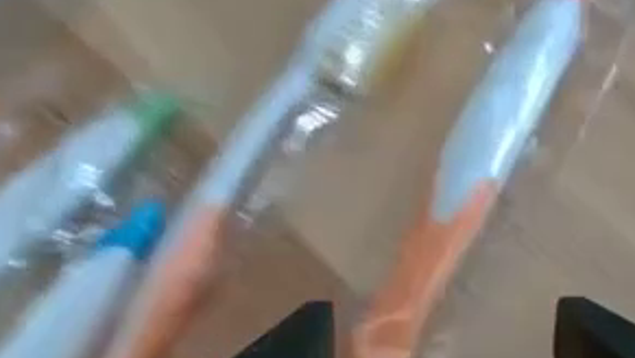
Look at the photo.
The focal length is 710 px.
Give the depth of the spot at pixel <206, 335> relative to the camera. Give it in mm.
The camera is 129 mm from the spot at pixel <206, 335>.
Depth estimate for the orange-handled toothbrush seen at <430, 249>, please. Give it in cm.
Somewhere near 13.0 cm.
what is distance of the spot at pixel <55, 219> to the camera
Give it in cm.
It's roughly 14.1 cm from the lens.
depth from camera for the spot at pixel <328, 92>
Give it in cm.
I'd estimate 15.0 cm.
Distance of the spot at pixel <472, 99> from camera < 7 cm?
No
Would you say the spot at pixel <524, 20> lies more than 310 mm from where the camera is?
No
